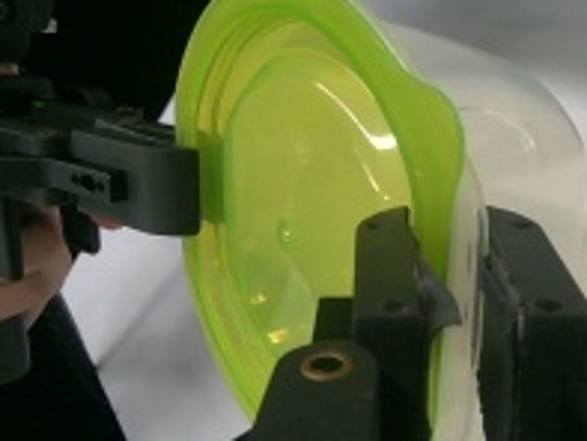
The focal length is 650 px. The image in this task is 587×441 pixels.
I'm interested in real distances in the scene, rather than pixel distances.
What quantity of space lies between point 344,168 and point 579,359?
8.4 cm

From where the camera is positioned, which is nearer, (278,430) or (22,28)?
(278,430)

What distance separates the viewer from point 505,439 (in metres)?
0.076

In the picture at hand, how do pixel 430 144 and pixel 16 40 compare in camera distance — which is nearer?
pixel 430 144

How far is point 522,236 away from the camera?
0.305ft

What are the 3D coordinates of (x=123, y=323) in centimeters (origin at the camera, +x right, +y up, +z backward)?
(-10.0, -6.2, -40.6)

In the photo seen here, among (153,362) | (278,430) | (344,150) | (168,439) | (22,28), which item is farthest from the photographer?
(153,362)

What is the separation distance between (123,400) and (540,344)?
0.325 meters

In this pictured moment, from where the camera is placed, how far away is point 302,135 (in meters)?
0.158

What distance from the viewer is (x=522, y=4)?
0.776 ft

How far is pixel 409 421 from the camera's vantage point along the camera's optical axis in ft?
0.250

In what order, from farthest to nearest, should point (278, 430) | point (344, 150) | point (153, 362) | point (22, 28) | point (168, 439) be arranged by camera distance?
point (153, 362)
point (168, 439)
point (22, 28)
point (344, 150)
point (278, 430)

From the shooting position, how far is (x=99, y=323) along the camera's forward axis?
0.434 m

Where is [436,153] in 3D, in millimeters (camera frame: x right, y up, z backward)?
(23, 11, -100)

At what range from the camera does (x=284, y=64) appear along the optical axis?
0.161 meters

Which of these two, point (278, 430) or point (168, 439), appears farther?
point (168, 439)

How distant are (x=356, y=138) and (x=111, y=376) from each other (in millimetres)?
292

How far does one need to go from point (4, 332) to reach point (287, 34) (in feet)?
0.528

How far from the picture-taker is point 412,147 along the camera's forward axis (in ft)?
0.340

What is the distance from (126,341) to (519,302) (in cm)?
34.5

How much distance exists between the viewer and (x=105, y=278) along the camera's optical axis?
1.502ft

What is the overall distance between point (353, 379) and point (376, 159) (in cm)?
7.7

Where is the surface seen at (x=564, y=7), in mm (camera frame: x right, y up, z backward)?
(96, 75, -217)
